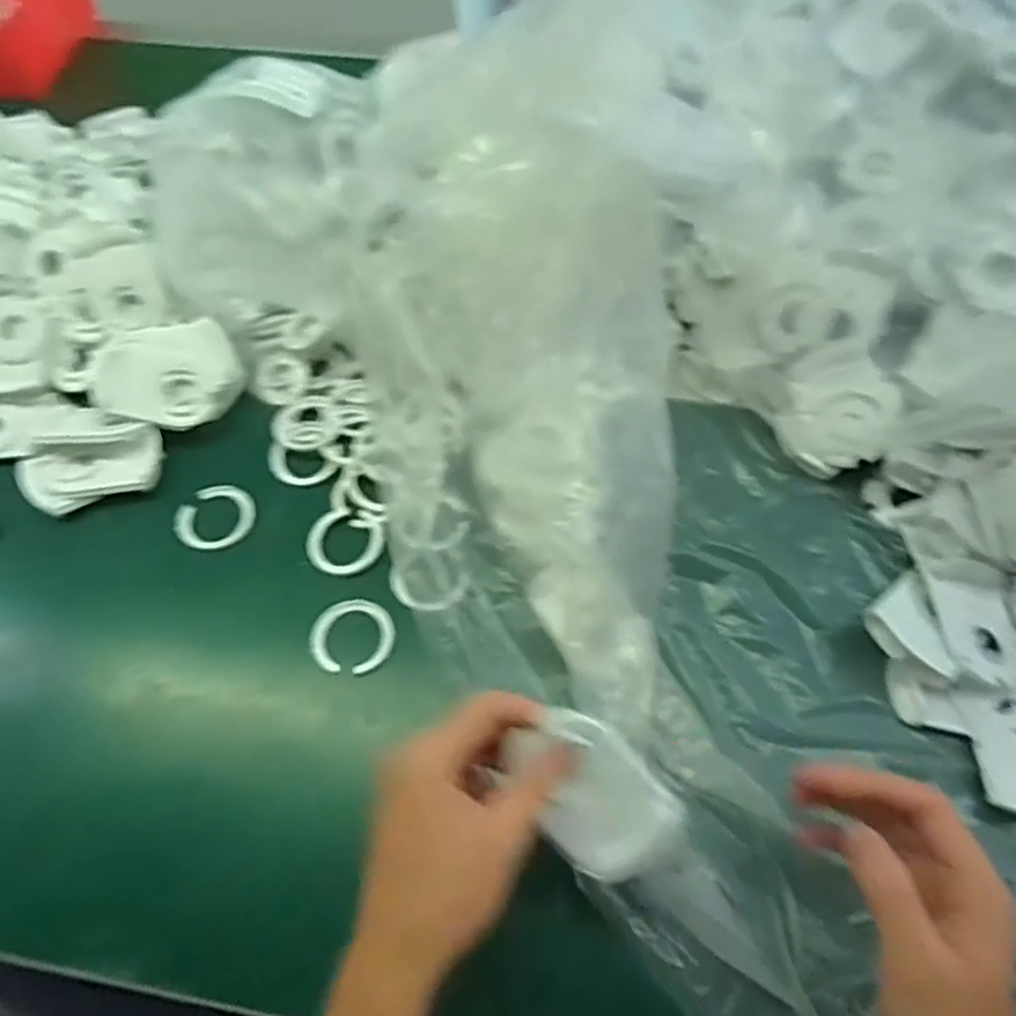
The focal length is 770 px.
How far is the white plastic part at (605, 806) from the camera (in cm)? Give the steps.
Opposite edges: (515, 731), (642, 872)
Physical size ≈ 9.2 cm
Size in pixels = √((642 - 515)² + (872 - 731)²) = 190 px
Distance from the camera = focal length · physical size / size in pixels = 770 · 9.2 / 190 = 37.3 cm
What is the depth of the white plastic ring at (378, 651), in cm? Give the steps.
Opposite edges: (309, 637), (396, 637)
Physical size ≈ 5.8 cm
Size in pixels = 396 - 309 = 87 px
Distance from the camera = focal length · physical size / size in pixels = 770 · 5.8 / 87 = 51.3 cm
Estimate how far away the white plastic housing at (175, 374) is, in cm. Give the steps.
Opposite edges: (88, 374), (245, 374)
Physical size ≈ 12.0 cm
Size in pixels = 245 - 88 = 157 px
Distance from the camera = focal length · physical size / size in pixels = 770 · 12.0 / 157 = 58.9 cm
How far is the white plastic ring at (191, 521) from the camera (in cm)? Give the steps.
Opposite edges: (173, 518), (256, 518)
Physical size ≈ 6.1 cm
Size in pixels = 256 - 173 = 83 px
Distance from the camera = focal length · physical size / size in pixels = 770 · 6.1 / 83 = 56.6 cm
